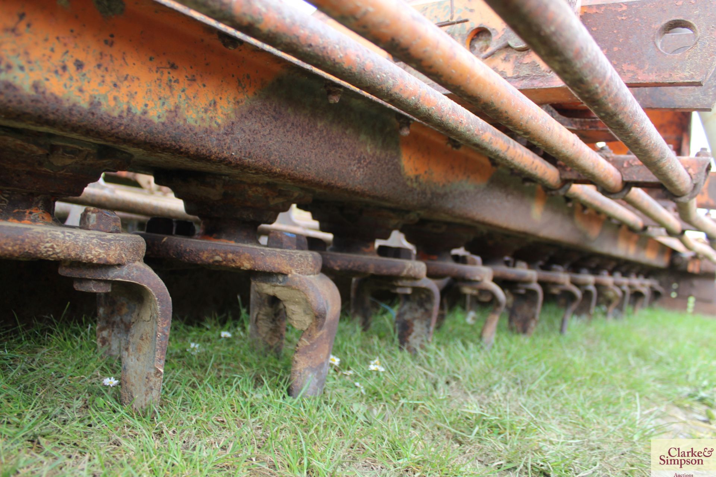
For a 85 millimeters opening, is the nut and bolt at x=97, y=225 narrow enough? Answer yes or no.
Yes
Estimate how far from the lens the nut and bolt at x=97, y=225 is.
Around 58 centimeters.
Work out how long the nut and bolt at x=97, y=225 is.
I'd say 7 centimeters.
